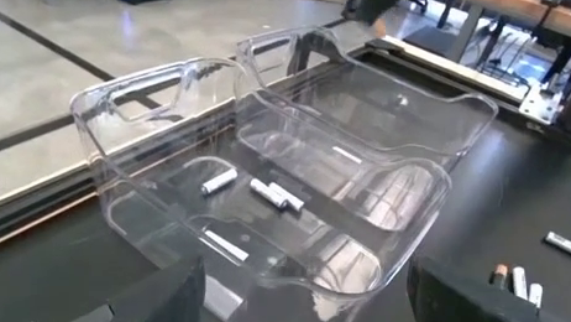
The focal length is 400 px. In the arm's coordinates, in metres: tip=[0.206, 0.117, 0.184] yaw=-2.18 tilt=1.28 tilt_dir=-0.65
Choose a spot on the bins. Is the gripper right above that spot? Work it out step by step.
Bins: pixel (279, 214)
Where the gripper would land: below the picture
Error right in the picture ≈ 0.021 m
Error up in the picture ≈ 0.229 m
Picture right, in the arm's axes = (cos(yaw), sin(yaw)) = (cos(-2.18), sin(-2.18)) = (-0.572, -0.820)
Picture up, in the arm's axes = (-sin(yaw), cos(yaw)) = (0.820, -0.572)
Move = error right × picture right + error up × picture up = 0.021 × (-0.572, -0.820) + 0.229 × (0.820, -0.572) = (0.176, -0.148) m
Target = tip + move = (0.206, 0.117) + (0.176, -0.148) = (0.382, -0.031) m
Length of the move = √(0.176² + (-0.148)²) = 0.230 m
Lined up (within 0.02 m)? 0.230 ≥ 0.02, so no
